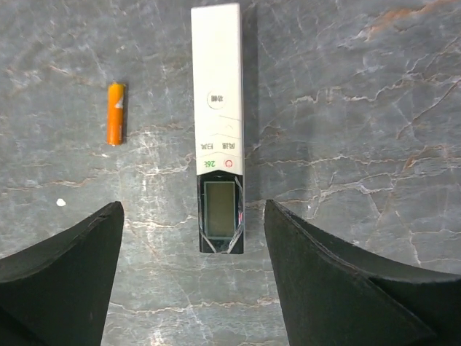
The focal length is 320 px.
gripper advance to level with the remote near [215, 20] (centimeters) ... 10.3
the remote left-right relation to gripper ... right
